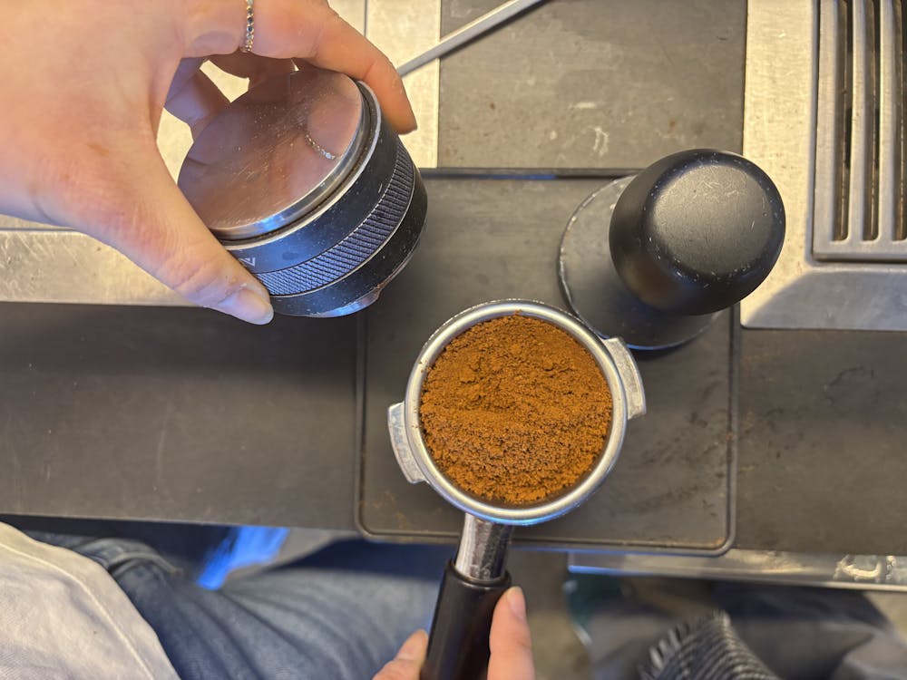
nearer to lens (the surface at (x=891, y=97) / the black tamper at (x=670, y=247)): black tamper at (x=670, y=247)
the coffee distributor tool at (x=308, y=191) z distance from camera (metres): 0.22
camera range to the surface at (x=238, y=467) (metres): 0.31
the coffee distributor tool at (x=308, y=191) / the black tamper at (x=670, y=247) distance (metres): 0.10
est. distance the surface at (x=259, y=298) to the surface at (x=238, y=467) (metres): 0.09
d(the surface at (x=891, y=97), the surface at (x=651, y=228)) (metres): 0.13
depth of the surface at (x=259, y=298) (metres): 0.24
